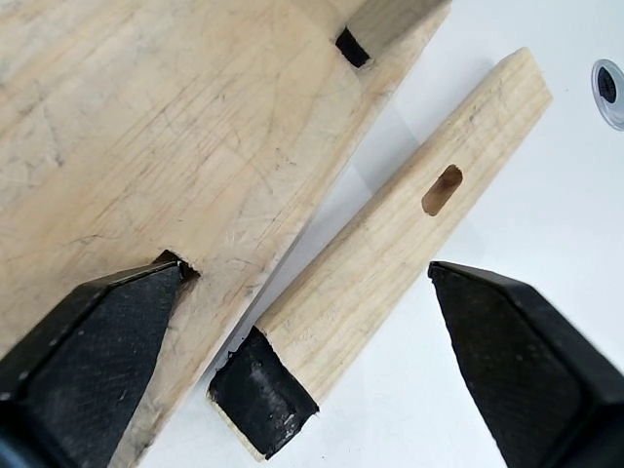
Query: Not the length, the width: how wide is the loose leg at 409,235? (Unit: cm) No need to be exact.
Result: 4 centimeters.
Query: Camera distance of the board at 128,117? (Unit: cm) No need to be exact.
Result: 10 centimeters.
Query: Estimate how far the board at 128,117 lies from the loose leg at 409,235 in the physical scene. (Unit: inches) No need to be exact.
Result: 5 inches.
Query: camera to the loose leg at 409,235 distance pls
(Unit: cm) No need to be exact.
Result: 13 centimeters.
